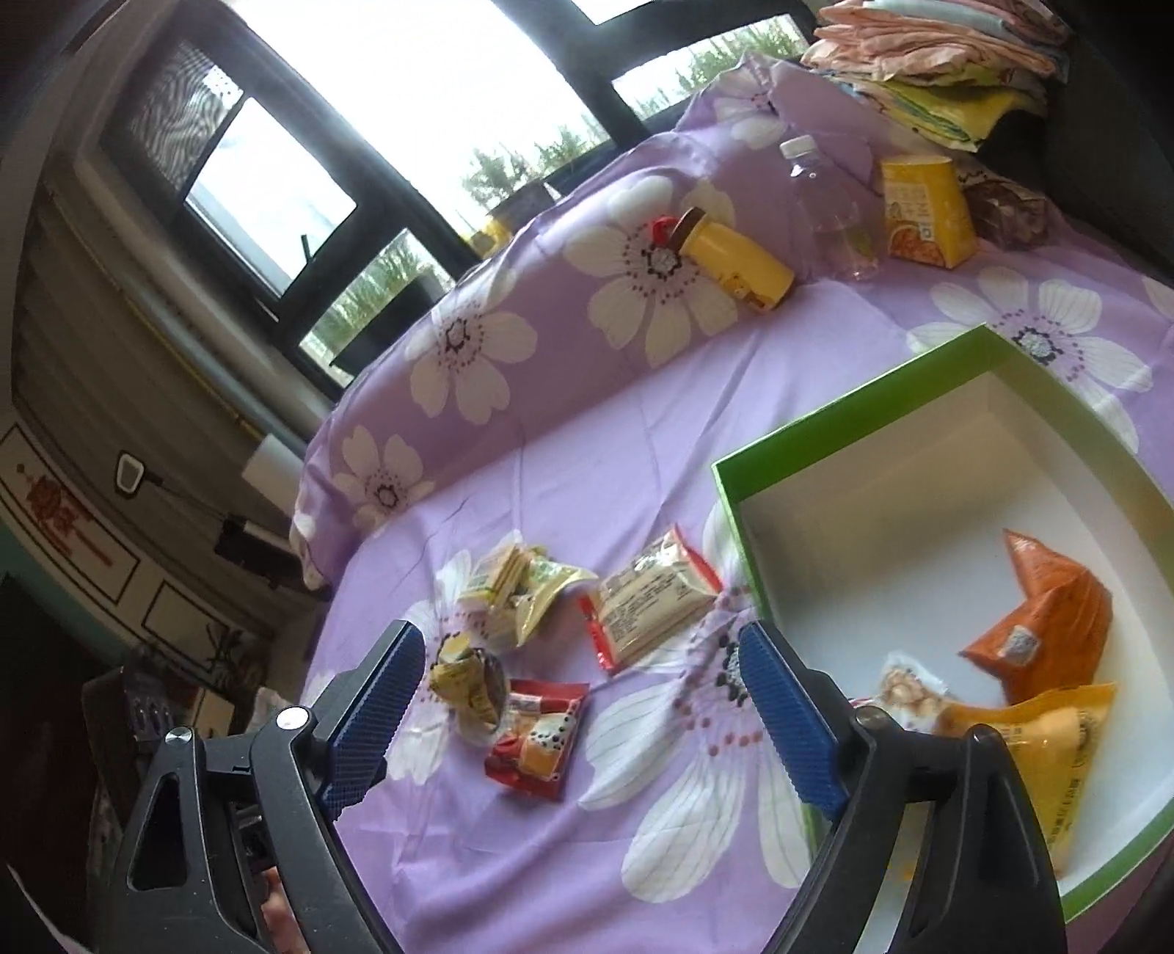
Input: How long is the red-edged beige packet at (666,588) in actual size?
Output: 3.7 in
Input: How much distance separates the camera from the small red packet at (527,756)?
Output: 10.1 in
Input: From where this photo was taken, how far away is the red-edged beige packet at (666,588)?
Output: 11.4 in
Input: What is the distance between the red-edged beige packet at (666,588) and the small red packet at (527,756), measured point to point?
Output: 5.6 in
